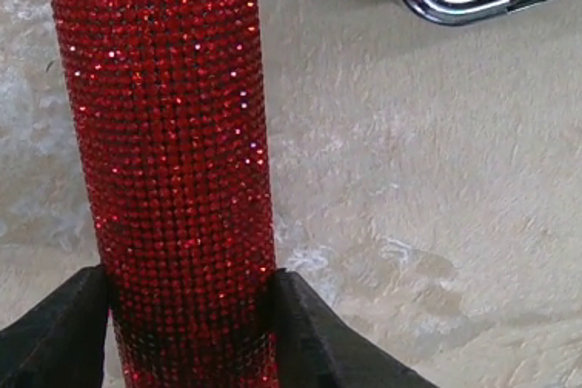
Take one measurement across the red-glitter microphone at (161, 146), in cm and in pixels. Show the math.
Real size ≈ 3.6 cm
Edges: (80, 152), (264, 140)
Size in pixels = √((264 - 80)² + (152 - 140)²) = 184 px
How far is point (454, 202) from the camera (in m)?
0.175
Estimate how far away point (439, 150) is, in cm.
16.9
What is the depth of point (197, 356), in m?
0.137
